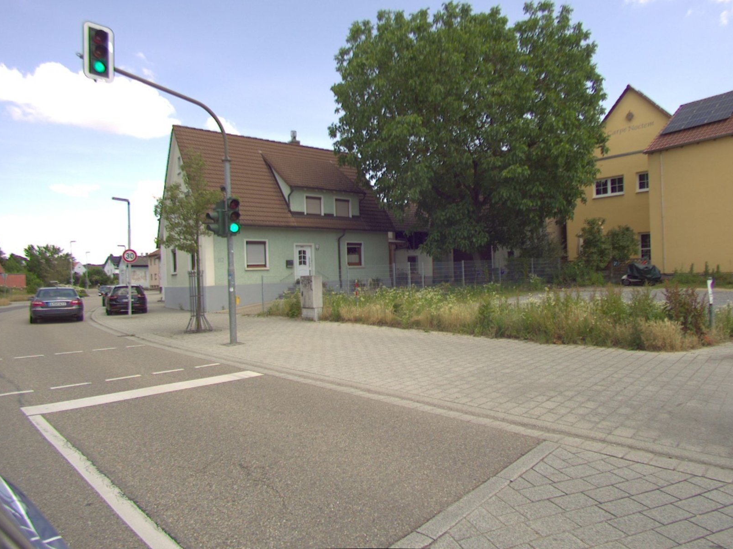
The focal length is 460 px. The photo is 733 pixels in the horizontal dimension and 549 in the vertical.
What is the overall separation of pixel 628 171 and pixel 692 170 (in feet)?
24.7

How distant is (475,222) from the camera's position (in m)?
22.7

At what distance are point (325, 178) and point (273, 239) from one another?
5405 mm

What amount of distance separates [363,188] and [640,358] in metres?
23.8

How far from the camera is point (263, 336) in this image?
39.7 ft

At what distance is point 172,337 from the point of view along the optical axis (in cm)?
1252

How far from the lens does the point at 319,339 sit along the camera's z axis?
11.4m

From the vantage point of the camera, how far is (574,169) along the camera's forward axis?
21377mm

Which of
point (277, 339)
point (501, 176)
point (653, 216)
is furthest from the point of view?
point (653, 216)

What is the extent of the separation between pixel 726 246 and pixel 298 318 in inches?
769

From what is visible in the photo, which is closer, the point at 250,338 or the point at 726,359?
the point at 726,359

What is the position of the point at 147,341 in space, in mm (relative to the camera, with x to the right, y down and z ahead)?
(-5725, 1706, 12104)

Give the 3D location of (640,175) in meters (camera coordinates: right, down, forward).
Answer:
(17.28, -6.10, 28.46)

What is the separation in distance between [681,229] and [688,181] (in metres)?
2.30

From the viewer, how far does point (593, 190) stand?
30.5 metres

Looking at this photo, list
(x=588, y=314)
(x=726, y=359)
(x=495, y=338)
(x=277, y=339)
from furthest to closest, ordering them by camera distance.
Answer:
(x=277, y=339) > (x=495, y=338) > (x=588, y=314) > (x=726, y=359)

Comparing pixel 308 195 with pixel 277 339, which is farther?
pixel 308 195

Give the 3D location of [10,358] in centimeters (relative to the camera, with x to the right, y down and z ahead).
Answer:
(-723, 166, 946)

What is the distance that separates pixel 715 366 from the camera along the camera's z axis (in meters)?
6.77

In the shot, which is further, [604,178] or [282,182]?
[604,178]

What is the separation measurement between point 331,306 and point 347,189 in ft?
40.6

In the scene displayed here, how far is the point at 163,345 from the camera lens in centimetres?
1137

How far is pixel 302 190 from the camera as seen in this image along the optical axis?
25.2 meters
